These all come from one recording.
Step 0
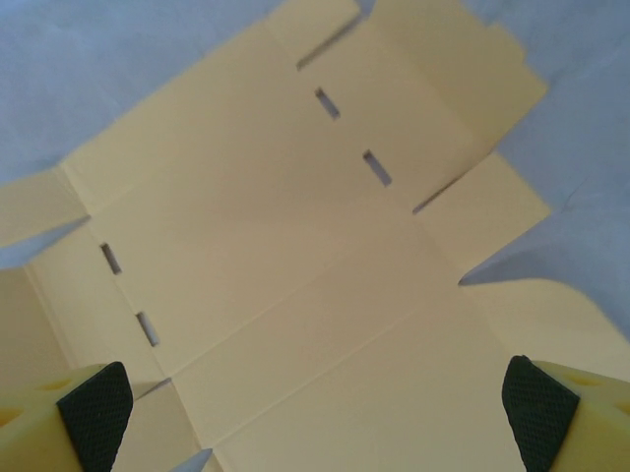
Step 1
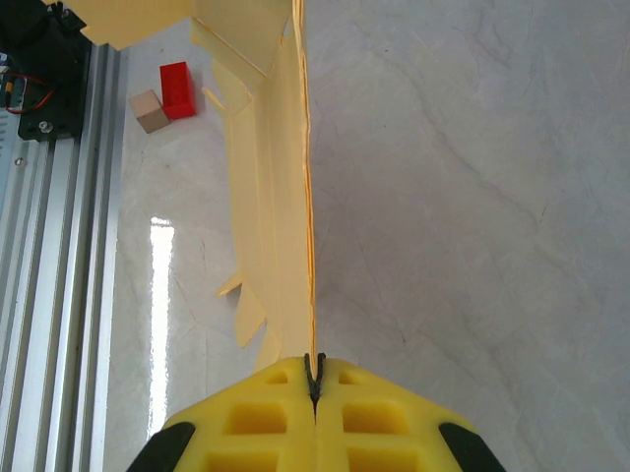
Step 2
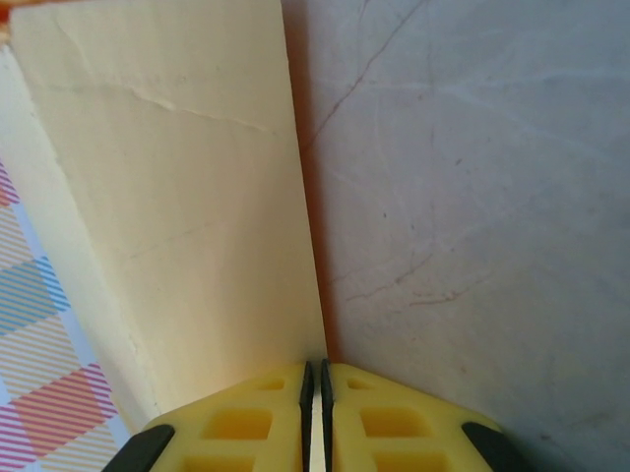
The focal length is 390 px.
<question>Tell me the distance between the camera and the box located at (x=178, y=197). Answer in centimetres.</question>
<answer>6.8 centimetres</answer>
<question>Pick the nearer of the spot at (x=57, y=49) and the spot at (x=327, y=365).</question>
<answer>The spot at (x=57, y=49)</answer>
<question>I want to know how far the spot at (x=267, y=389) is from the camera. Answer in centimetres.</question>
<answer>7.5 centimetres</answer>
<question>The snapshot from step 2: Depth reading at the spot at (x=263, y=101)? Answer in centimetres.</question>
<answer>6.8 centimetres</answer>
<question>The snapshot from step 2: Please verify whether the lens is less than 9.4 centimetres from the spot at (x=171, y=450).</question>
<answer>Yep</answer>
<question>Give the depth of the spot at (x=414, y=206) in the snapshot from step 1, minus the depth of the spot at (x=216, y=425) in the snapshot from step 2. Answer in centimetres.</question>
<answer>34.2 centimetres</answer>
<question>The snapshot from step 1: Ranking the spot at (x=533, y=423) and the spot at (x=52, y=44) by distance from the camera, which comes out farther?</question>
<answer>The spot at (x=52, y=44)</answer>
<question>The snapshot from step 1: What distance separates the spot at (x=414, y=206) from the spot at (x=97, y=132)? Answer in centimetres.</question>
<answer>37.9 centimetres</answer>
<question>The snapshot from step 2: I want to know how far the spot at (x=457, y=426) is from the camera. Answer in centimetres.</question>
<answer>6.0 centimetres</answer>
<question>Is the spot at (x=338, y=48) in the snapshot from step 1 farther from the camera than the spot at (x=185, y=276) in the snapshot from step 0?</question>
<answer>Yep</answer>
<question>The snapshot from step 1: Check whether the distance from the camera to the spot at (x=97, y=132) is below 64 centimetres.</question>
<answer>Yep</answer>
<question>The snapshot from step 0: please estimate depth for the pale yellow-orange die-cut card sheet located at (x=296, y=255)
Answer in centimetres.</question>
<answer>19.5 centimetres</answer>
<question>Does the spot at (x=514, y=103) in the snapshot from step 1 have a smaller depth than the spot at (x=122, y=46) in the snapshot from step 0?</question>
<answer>Nope</answer>
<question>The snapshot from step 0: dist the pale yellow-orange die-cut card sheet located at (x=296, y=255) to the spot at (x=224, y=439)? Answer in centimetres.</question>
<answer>9.5 centimetres</answer>
